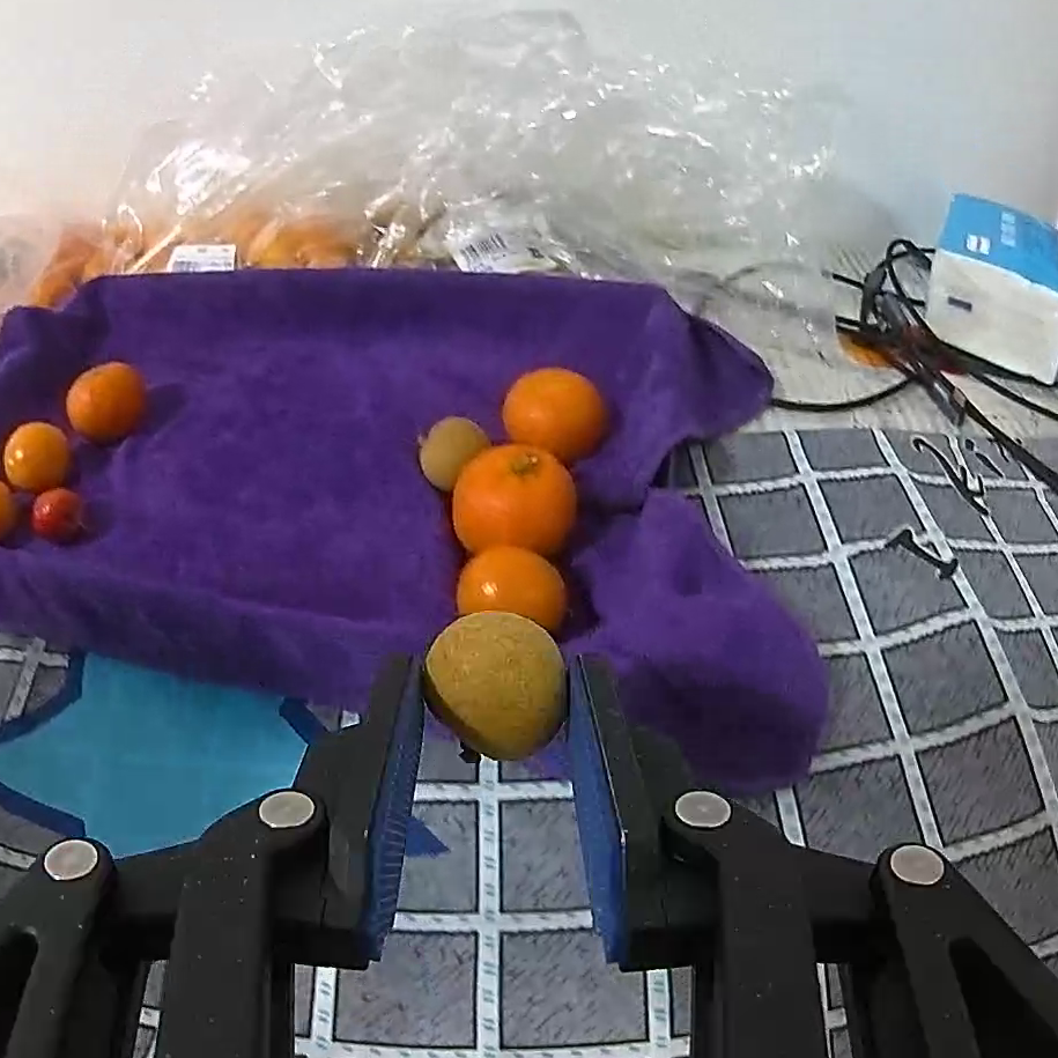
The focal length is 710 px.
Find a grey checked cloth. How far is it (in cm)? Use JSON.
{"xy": [999, 633], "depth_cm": 20.2}
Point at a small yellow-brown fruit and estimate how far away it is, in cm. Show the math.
Location: (454, 451)
Edges: (425, 477), (471, 421)
Size in the image = sqrt((471 - 425)^2 + (477 - 421)^2) = 72 px
Physical size ≈ 2.6 cm
Depth = focal length * physical size / size in the image = 710 * 2.6 / 72 = 25.6 cm
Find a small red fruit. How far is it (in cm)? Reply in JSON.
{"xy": [58, 512], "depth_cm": 25.0}
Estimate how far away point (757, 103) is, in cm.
31.4
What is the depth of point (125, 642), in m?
0.213
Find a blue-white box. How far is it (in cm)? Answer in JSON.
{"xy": [1003, 297], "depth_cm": 30.4}
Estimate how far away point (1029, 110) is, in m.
0.356
